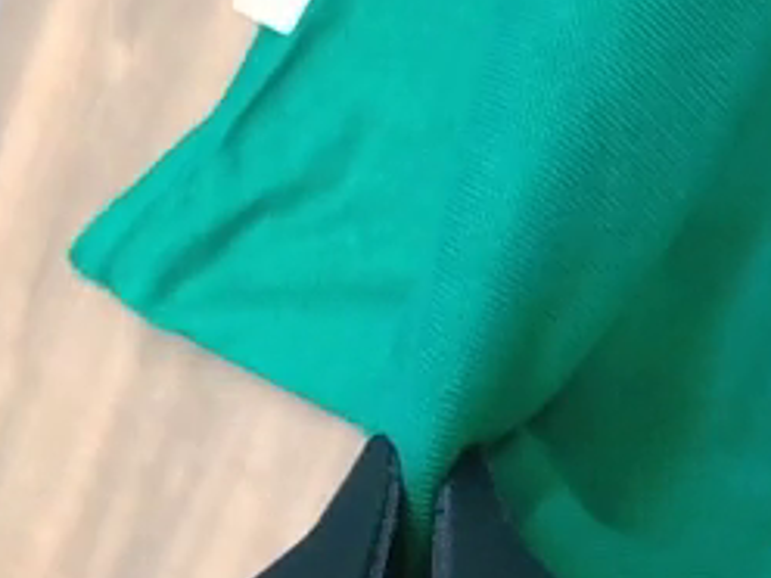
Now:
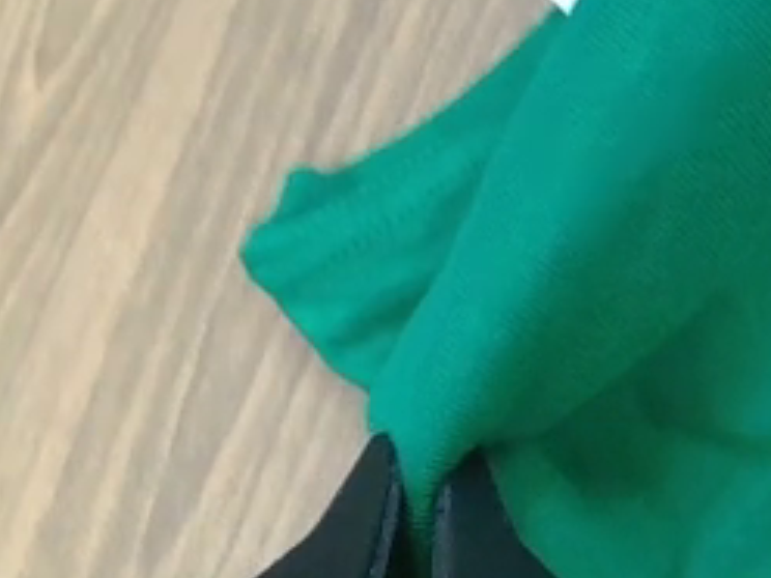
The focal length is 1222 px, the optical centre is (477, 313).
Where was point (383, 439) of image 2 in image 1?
on the gripper
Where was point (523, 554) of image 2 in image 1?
on the gripper
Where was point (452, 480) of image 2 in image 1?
on the gripper
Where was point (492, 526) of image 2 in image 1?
on the gripper
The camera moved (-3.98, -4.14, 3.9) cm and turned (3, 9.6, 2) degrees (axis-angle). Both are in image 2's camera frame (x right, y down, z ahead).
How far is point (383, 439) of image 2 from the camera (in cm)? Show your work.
Match in image 1: it moves with the camera, so can't triangulate
Depth: about 14.4 cm
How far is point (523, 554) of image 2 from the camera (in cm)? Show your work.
Match in image 1: it moves with the camera, so can't triangulate
Depth: about 10.5 cm
